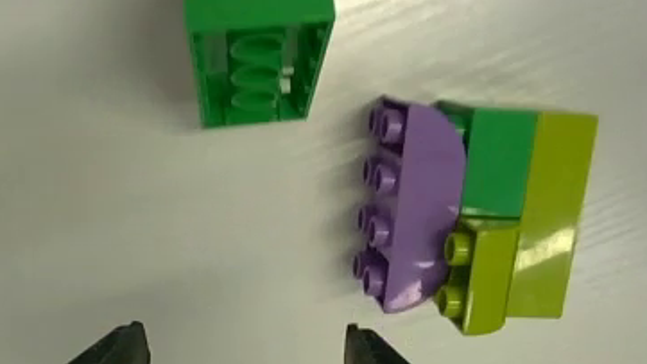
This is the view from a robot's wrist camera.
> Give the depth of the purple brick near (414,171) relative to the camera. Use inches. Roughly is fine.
8 inches
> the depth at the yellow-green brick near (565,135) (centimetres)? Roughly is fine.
20 centimetres
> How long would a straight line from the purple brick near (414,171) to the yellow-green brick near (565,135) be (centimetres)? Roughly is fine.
5 centimetres
